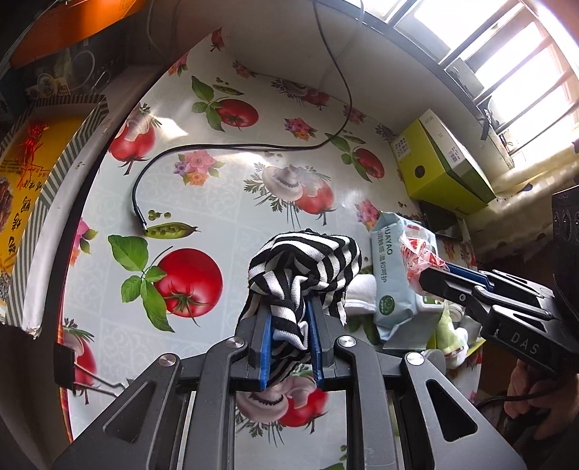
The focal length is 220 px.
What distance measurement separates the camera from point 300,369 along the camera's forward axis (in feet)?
0.66

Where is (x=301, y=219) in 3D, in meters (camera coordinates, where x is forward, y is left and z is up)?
(0.269, -0.015, 0.018)

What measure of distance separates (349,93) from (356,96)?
0.02m

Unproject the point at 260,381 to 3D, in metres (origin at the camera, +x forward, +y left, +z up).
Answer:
(0.064, 0.010, -0.050)

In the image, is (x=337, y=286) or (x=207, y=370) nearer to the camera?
(x=207, y=370)

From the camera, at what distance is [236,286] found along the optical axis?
21.2 centimetres

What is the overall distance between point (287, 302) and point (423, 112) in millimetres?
520

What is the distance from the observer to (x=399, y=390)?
0.196ft

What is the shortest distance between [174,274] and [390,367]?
0.638ft

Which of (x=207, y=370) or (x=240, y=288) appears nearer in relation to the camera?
(x=207, y=370)

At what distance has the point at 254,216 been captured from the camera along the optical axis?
0.25 metres

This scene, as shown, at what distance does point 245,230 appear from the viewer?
0.24 meters

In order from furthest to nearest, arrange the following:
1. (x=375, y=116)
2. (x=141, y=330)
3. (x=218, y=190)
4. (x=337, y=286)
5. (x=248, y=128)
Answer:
(x=375, y=116)
(x=248, y=128)
(x=218, y=190)
(x=141, y=330)
(x=337, y=286)

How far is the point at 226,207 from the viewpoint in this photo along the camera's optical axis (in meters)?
0.24

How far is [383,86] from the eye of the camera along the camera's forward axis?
35.2 centimetres

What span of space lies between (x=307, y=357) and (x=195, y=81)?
0.36 meters

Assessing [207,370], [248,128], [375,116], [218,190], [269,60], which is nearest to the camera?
[207,370]

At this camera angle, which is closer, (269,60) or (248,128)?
(248,128)

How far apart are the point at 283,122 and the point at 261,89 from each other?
0.09m

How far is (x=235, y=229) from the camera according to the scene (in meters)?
0.23

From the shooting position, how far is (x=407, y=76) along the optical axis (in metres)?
0.31

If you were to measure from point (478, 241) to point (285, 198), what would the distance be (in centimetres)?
64.9

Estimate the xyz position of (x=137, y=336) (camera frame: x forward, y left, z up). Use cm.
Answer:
(15.6, 14.1, -9.2)
